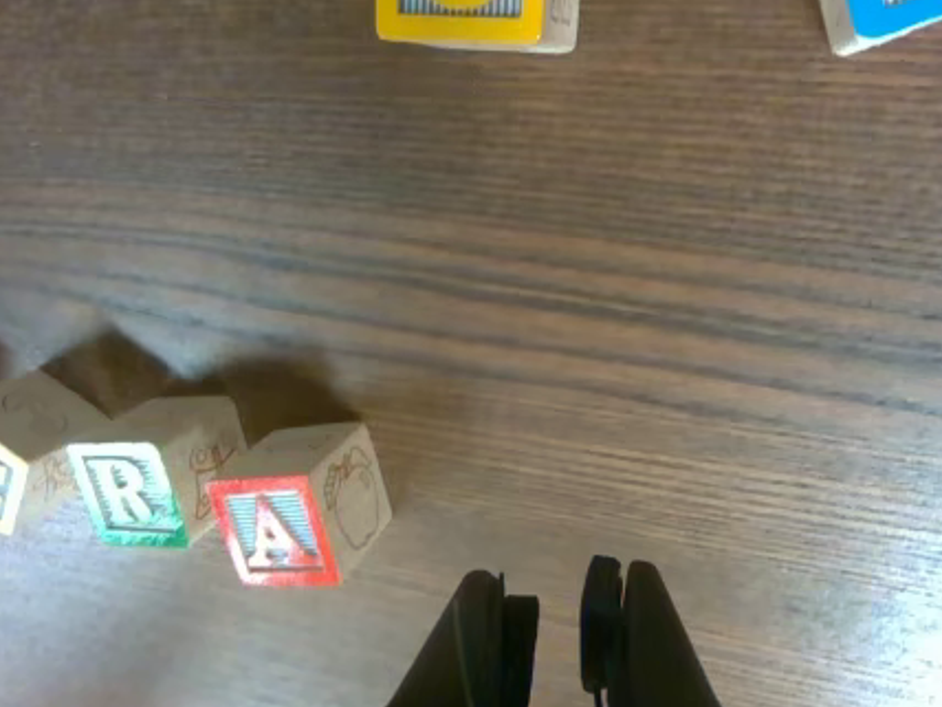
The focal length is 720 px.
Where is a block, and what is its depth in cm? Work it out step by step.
Position in the image: (302, 505)
Opposite edges: (222, 533), (384, 484)
Size in pixels = √((384 − 222)² + (533 − 484)²) = 169 px
True size ≈ 4.1 cm
Depth = focal length × true size / size in pixels = 720 × 4.1 / 169 = 17.5 cm
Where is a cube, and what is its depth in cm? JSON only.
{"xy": [146, 463], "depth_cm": 17.6}
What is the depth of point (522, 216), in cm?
16.2
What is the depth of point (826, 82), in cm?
13.7
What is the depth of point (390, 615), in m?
0.212
